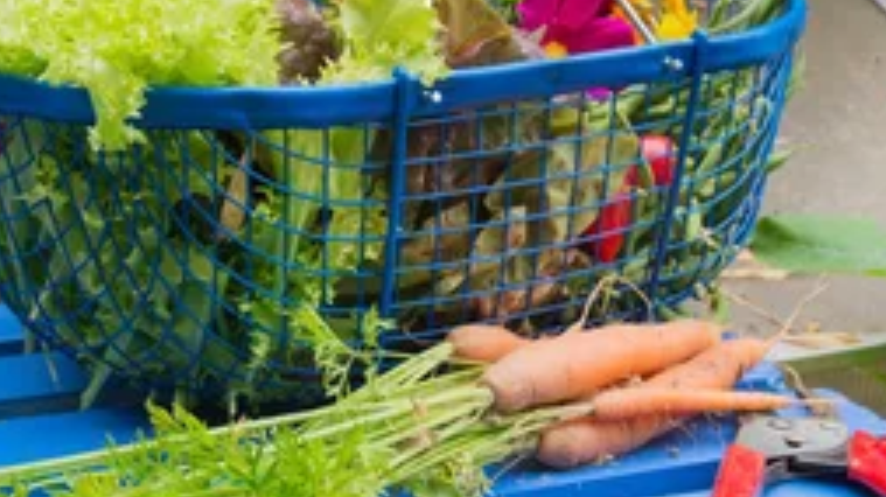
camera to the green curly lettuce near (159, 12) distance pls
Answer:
0.967 meters
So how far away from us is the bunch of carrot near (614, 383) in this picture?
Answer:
1.059 meters
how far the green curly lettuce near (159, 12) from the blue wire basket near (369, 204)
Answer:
0.119 meters
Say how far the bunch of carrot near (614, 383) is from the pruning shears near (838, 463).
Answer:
0.105 meters
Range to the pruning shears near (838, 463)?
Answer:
1.043 meters
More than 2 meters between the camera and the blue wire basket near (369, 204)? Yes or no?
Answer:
no
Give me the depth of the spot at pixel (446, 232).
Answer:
1.035 meters
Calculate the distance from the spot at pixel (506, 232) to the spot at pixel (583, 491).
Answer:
0.120 meters
